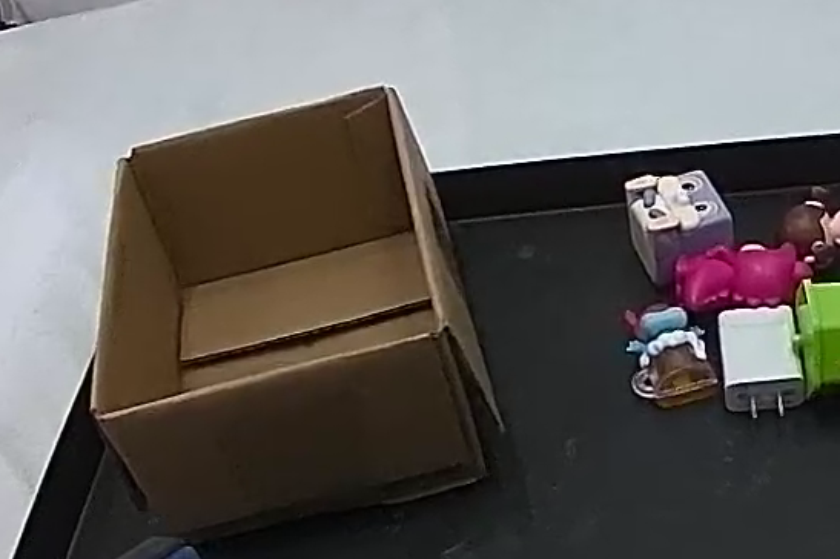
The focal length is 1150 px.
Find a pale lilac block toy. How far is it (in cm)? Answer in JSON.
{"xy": [677, 217], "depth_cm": 57.3}
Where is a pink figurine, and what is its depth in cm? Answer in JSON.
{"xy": [747, 275], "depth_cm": 55.0}
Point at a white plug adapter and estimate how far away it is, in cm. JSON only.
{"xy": [762, 360], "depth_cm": 51.8}
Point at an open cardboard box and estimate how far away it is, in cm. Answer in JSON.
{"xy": [294, 321], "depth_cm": 59.5}
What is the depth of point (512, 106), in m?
0.748
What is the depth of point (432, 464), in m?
0.483
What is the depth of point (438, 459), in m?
0.483
